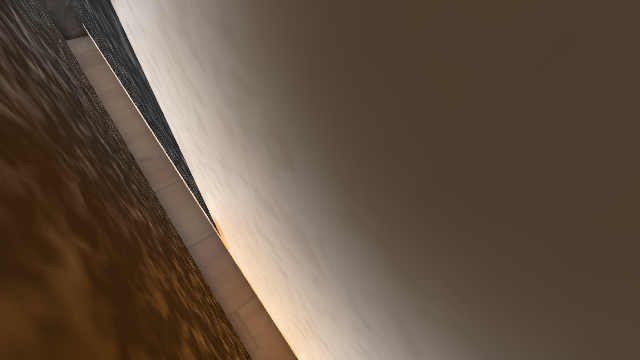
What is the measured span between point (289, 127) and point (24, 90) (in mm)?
357

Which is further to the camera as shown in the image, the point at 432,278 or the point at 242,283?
the point at 242,283

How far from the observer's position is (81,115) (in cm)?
55.0

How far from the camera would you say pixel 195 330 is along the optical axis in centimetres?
38.9

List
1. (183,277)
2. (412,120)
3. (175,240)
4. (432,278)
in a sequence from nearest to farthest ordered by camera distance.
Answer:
(412,120) → (432,278) → (183,277) → (175,240)

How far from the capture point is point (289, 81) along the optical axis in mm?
95

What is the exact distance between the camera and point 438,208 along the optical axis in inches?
2.69

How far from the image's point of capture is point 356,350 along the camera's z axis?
0.21 meters

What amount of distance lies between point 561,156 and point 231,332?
3.100 feet

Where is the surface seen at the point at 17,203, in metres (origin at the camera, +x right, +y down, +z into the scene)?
(-0.171, 0.013, 0.156)

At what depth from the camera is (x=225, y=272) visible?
3.461 feet

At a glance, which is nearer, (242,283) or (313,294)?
(313,294)

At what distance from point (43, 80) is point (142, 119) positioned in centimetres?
108.6

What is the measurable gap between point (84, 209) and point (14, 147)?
0.08m

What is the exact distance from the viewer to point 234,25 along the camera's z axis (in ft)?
0.35

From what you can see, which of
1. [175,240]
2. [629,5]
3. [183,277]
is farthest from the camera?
[175,240]

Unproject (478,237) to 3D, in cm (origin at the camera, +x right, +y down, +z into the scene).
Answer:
(3.6, 1.3, 6.3)

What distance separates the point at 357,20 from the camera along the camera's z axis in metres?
0.06

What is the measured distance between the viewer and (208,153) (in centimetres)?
30.6

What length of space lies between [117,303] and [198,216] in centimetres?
102.0

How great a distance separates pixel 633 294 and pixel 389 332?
110mm

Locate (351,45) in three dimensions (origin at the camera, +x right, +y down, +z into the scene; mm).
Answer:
(7, -31, 65)

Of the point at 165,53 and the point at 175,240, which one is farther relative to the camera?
the point at 175,240
